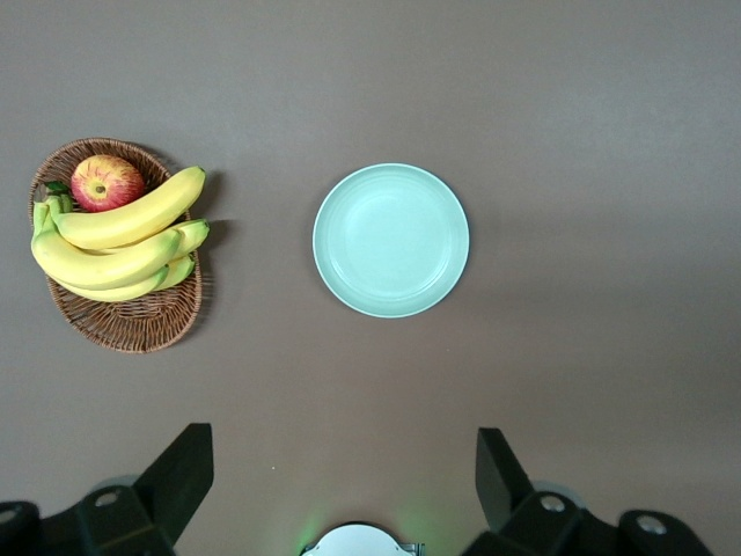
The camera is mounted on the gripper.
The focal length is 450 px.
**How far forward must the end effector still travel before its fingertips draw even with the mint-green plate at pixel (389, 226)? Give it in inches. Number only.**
17.1

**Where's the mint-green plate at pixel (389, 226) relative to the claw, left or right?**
right

